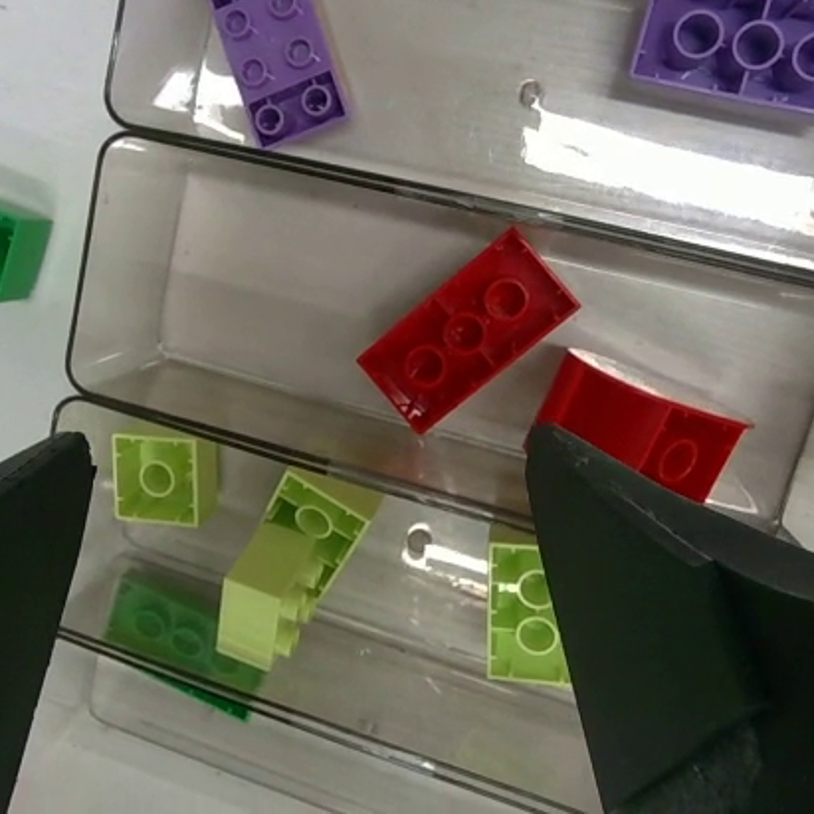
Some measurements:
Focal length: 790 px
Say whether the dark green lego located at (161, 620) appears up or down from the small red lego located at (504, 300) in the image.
Down
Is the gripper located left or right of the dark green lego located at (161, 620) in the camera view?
Right
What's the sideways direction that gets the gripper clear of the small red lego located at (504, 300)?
Left
